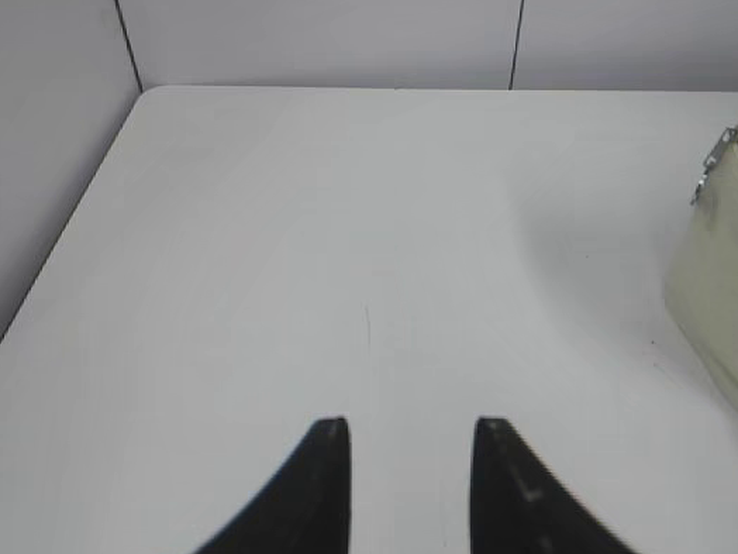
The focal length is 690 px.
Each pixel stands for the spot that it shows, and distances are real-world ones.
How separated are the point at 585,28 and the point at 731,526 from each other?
506 millimetres

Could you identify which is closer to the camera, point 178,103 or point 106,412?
point 106,412

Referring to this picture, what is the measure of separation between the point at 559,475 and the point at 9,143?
44.4cm

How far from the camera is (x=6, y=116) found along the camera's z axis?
514mm

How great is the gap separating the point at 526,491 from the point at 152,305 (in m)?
0.45

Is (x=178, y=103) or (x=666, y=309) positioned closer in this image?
(x=666, y=309)

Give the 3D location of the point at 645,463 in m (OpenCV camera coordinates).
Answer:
(0.165, 0.111, 0.406)

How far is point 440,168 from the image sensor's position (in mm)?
620

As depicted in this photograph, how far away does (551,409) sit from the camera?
0.43m

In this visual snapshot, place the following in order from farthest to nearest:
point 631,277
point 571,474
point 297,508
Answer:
point 631,277 > point 571,474 > point 297,508

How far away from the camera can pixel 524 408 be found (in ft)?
1.43

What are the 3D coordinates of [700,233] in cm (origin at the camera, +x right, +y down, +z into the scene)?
(21.1, -2.8, 43.3)

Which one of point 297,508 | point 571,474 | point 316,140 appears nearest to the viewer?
point 297,508

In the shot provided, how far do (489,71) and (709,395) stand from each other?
42.0 centimetres

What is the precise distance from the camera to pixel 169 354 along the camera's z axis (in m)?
0.47

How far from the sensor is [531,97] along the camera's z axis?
0.71m

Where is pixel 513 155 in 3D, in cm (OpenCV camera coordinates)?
(13.3, -11.2, 63.2)

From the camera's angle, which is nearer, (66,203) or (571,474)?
(571,474)

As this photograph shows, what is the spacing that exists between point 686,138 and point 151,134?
505mm

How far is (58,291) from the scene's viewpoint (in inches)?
20.14

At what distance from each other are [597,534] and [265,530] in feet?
0.13

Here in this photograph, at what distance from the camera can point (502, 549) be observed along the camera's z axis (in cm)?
9.1

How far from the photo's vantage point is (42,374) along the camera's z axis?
1.504 feet
